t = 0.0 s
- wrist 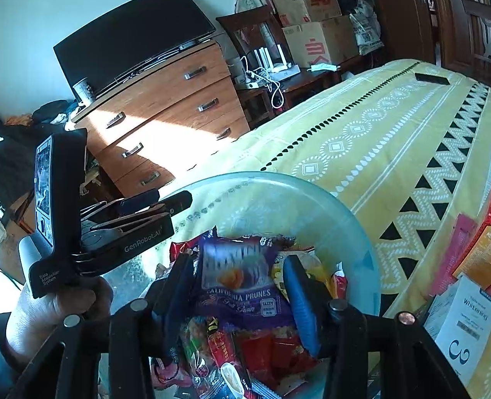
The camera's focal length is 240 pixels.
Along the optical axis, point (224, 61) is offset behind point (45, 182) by 88.7 cm.
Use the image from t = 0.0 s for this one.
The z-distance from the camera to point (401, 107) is 54.7 cm.
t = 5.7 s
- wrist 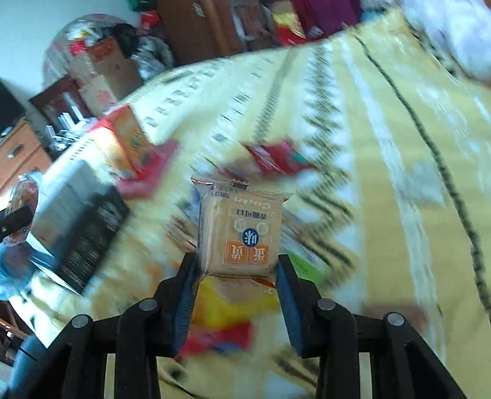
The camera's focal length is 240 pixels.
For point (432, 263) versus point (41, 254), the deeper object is point (41, 254).
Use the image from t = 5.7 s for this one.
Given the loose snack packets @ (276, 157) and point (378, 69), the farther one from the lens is point (378, 69).
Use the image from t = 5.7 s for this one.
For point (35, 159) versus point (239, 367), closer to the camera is point (239, 367).
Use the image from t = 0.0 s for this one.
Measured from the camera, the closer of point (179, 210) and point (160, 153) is point (179, 210).
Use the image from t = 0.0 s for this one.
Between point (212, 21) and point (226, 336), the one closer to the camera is point (226, 336).
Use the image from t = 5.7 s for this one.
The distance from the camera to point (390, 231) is 24.1 cm.
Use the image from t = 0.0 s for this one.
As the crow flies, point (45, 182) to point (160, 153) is 103.0 cm.
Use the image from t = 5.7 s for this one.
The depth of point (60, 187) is 27.7 cm.
